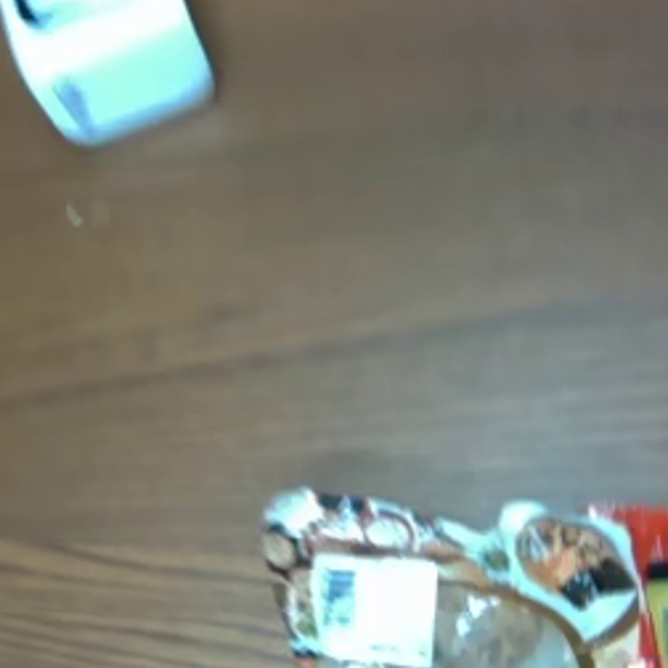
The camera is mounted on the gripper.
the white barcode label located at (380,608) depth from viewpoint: 0.338 meters
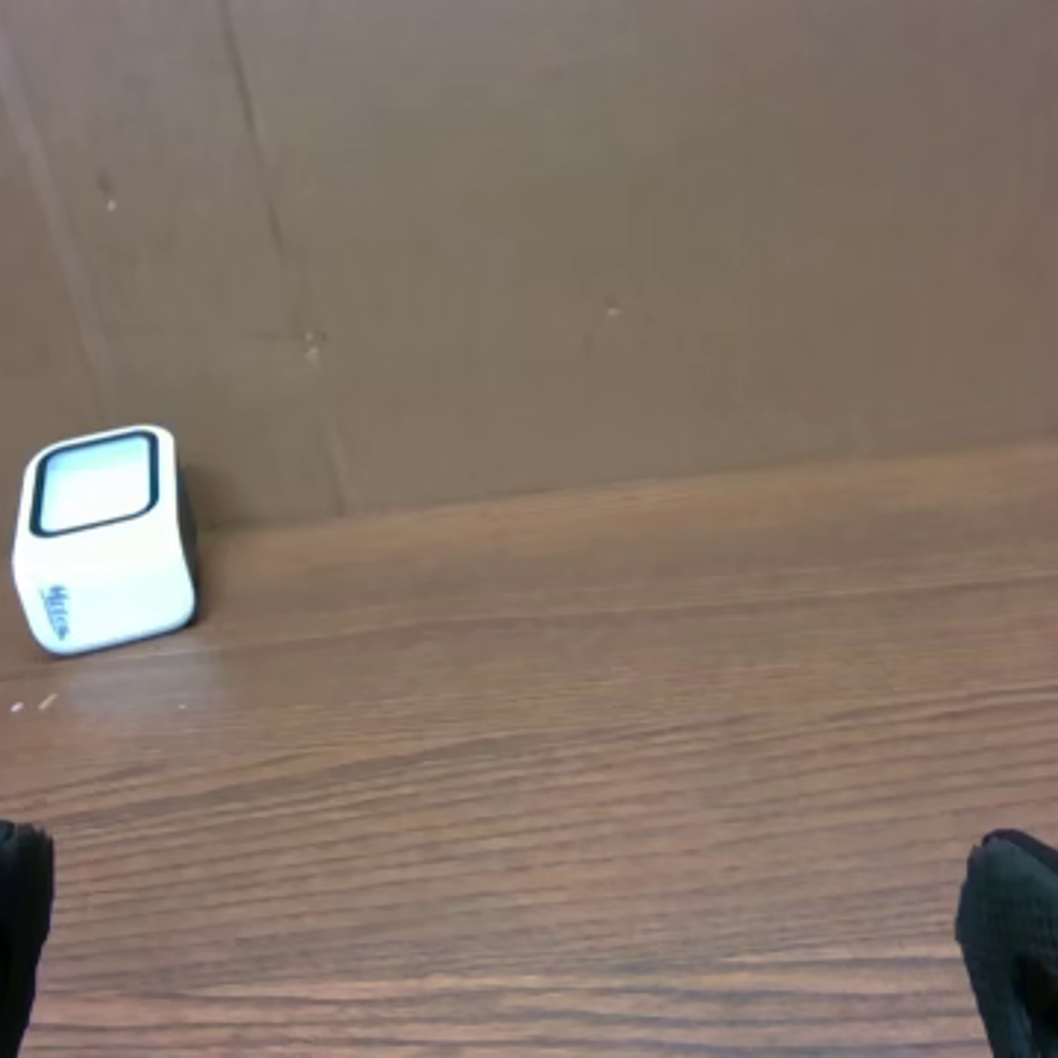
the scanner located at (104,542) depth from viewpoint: 0.516 meters
